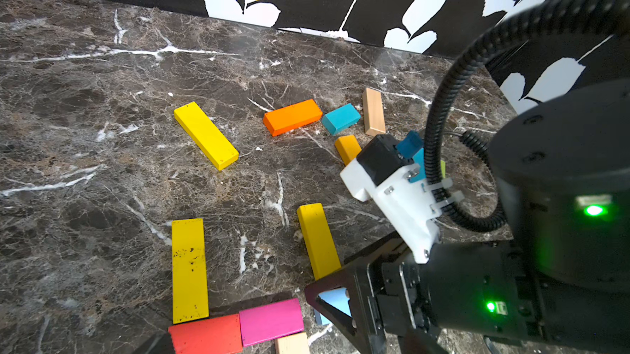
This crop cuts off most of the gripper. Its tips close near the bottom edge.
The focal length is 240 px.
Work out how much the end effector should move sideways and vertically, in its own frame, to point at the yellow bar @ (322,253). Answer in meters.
The alignment correction needed for the yellow bar @ (322,253) in the end effector's frame is 0.042 meters to the right and 0.077 meters down.
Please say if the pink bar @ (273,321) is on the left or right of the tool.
It's left for the pink bar @ (273,321).
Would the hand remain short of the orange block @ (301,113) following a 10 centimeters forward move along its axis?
yes
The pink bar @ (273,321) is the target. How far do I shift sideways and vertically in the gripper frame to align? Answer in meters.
In the gripper's own frame, pointing the fingers straight at the pink bar @ (273,321) calls for a shift of 0.011 meters to the left and 0.105 meters down.
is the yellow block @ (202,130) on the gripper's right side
no
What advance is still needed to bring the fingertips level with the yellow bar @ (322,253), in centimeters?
It's 15.3 centimeters.
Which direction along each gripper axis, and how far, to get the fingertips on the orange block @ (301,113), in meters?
Move 0.025 meters to the right, 0.043 meters up and 0.306 meters forward.
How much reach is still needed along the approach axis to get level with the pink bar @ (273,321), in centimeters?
9.2 centimeters along the approach axis.
